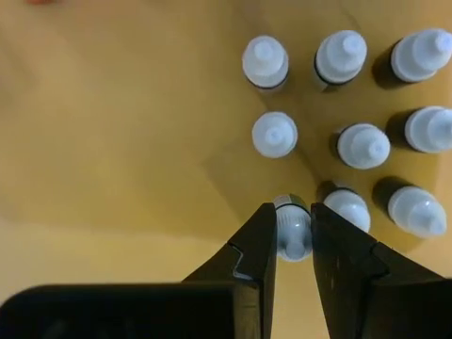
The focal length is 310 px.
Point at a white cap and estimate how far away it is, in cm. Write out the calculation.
Location: (437, 127)
Edge pixels: (437, 106), (437, 152)
Apparent span = 152 - 106 = 46 px
True span ~ 1.6 cm
Depth = focal length * true span / apparent span = 310 * 1.6 / 46 = 10.8 cm
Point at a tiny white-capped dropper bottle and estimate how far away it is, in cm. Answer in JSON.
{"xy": [341, 55], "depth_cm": 10.4}
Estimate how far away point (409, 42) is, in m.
0.110
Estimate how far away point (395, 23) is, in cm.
14.3
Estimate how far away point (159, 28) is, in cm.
14.8
